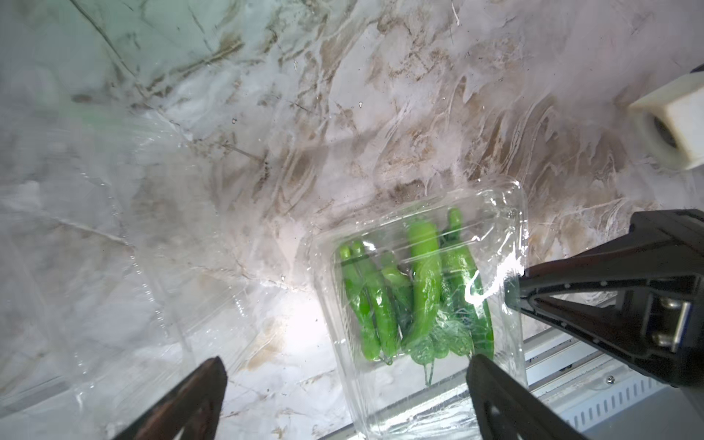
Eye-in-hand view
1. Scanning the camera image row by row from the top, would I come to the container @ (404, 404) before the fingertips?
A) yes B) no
B
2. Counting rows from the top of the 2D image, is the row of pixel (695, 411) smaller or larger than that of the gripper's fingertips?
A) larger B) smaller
A
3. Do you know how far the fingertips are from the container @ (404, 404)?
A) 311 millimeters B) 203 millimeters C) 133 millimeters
B
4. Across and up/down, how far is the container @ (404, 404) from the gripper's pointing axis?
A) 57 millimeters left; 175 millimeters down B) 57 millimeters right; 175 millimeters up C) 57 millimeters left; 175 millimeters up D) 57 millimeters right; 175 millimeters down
D
